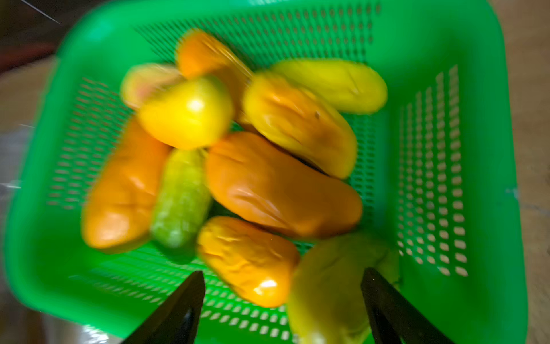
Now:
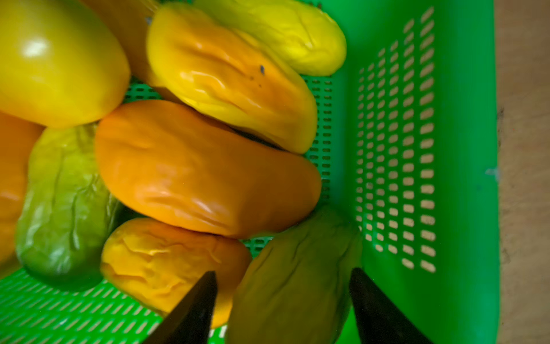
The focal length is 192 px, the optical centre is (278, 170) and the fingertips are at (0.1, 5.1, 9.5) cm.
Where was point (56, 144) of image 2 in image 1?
[180, 160]
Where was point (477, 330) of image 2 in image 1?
[505, 325]
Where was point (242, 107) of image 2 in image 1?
[299, 140]
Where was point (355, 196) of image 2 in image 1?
[396, 214]
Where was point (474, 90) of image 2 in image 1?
[493, 127]
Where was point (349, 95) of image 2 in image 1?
[390, 128]
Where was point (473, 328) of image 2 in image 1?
[504, 325]
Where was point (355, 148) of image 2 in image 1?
[397, 173]
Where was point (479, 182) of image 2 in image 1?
[500, 199]
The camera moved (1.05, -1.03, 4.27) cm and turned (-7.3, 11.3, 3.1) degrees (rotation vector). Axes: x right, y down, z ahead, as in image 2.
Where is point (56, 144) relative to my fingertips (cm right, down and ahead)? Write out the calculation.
In image 1: (180, 160)
Lens distortion: small
Without the rotation = (180, 160) rotated by (7.3, -11.3, -3.1) degrees = (123, 139)
Parallax in x = 123 - 56 = 67 px
Pixels from centre = 123 - 278 = -155 px
Depth = (focal length · move right - pixels from centre · move ahead) / parallax = (192 · 1.05 - (-155) · 4.27) / 67 = (201.6 - (-661.85)) / 67 = 863.45 / 67 = 12.9 cm
Right of the camera = (x - centre x) · depth / focal length = (56 - 278) · 12.9 / 192 = -14.9 cm
Down from the camera = (y - centre y) · depth / focal length = (144 - 170) · 12.9 / 192 = -1.7 cm
From the fingertips = (right, down, depth) - fingertips = (-14.9, -1.7, 12.9) - (0.1, 5.1, 9.5) = (-15.0, -6.8, 3.4) cm
Between the fingers? no
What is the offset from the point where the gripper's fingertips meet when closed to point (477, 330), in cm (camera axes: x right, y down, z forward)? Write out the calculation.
In image 1: (505, 325)
Lens distortion: small
Without the rotation = (505, 325) rotated by (7.3, -11.3, -3.1) degrees = (424, 258)
Parallax in y = 258 - 330 = -72 px
Pixels from centre = 258 - 170 = 88 px
Depth = (focal length · move down - pixels from centre · move ahead) / parallax = (192 · (-1.03) - 88 · 4.27) / (-72) = (-197.76 - 375.76) / (-72) = -573.52 / (-72) = 8.0 cm
Right of the camera ≈ 8.3 cm
Down from the camera ≈ 6.2 cm
From the fingertips = (right, down, depth) - fingertips = (8.3, 6.2, 8.0) - (0.1, 5.1, 9.5) = (8.2, 1.1, -1.5) cm
Between the fingers? no
